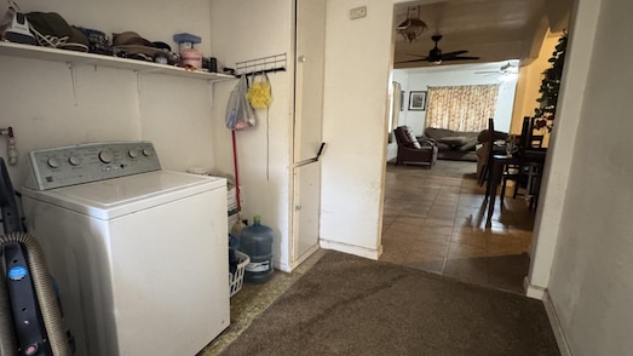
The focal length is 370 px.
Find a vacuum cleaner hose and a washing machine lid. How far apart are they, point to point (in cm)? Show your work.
Vacuum cleaner hose: at (50, 325), depth ≈ 109.1 cm
Washing machine lid: at (126, 194), depth ≈ 143.3 cm
Gap across the image ≈ 37.5 cm
Depth gap = 143.3 - 109.1 = 34.2 cm
Total distance = √(gap across the image² + depth gap²) = √(37.5² + 34.2²) = 50.8 cm
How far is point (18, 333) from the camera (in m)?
1.092
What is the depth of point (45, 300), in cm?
108.2
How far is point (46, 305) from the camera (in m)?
1.084
